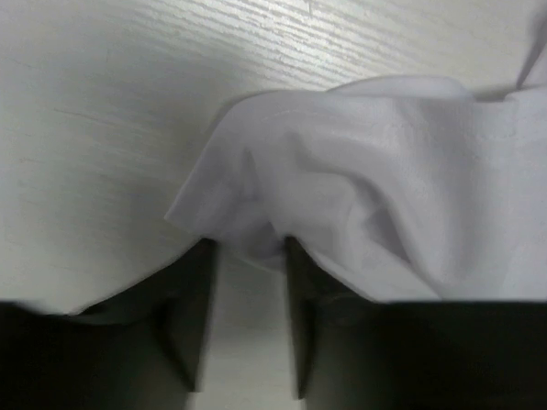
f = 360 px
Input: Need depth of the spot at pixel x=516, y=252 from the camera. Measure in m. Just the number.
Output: 0.155
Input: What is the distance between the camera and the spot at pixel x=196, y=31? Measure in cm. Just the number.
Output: 12.1
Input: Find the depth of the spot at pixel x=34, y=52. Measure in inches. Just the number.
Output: 4.6
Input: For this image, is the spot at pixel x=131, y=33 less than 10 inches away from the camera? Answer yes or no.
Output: Yes.
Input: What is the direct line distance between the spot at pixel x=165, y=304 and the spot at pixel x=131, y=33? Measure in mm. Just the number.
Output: 92
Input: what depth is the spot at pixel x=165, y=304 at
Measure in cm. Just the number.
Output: 8.0
